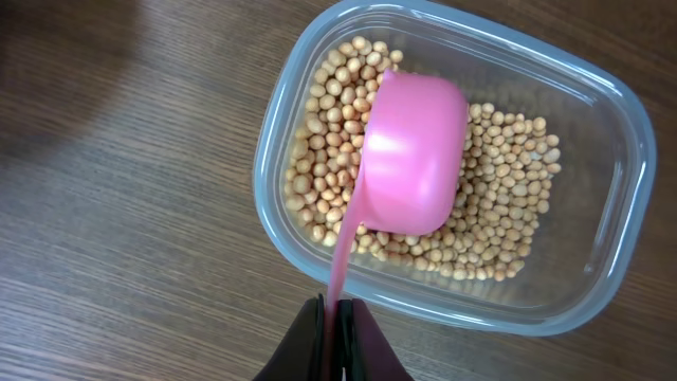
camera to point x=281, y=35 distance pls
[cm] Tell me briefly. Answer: Point x=281, y=35 sits 19.6 cm from the camera.
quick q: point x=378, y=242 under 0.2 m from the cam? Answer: yep
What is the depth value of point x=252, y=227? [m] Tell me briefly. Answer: The z-distance from the camera to point x=252, y=227 is 0.198 m.
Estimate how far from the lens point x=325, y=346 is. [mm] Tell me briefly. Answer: Relative to the camera, point x=325, y=346 sits at a depth of 77 mm.
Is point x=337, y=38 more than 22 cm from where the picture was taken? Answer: nope
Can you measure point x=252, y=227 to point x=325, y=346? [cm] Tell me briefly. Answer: Point x=325, y=346 lies at a distance from point x=252, y=227 of about 12.9 cm.
